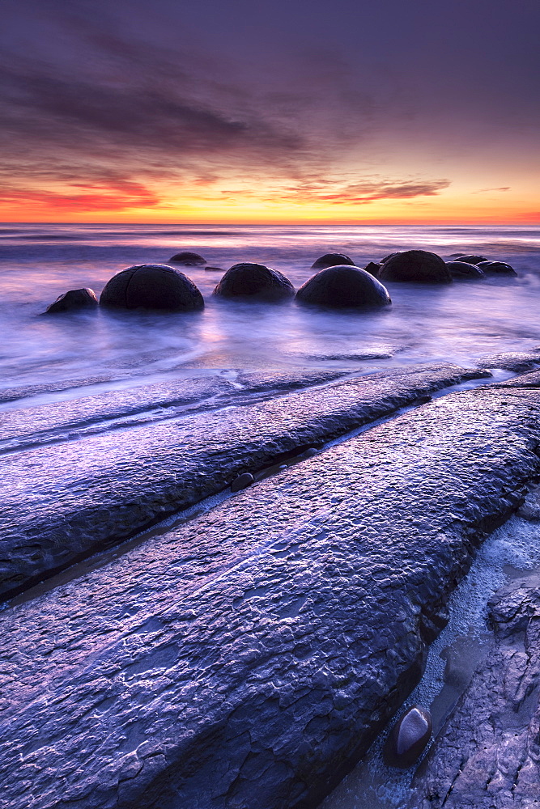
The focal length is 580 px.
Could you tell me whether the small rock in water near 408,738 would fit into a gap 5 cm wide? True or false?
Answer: false
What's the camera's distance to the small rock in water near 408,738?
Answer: 140 cm
